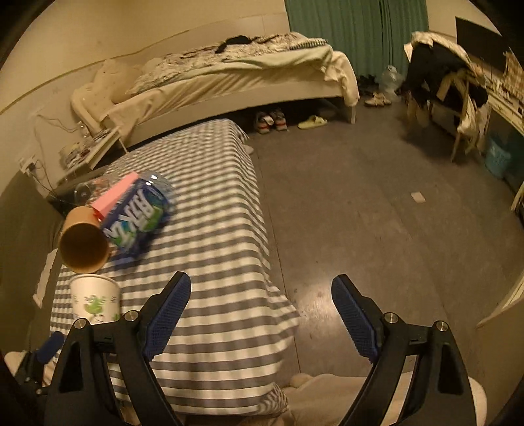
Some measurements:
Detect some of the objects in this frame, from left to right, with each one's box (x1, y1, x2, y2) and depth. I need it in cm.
bed: [50, 119, 299, 415], 14.9 cm
bed: [71, 33, 359, 147], 108.7 cm
pink box: [91, 172, 140, 220], 23.6 cm
red striped sandal: [254, 112, 274, 134], 140.9 cm
red striped sandal: [270, 108, 288, 131], 140.4 cm
large clear water jug: [379, 65, 403, 102], 158.4 cm

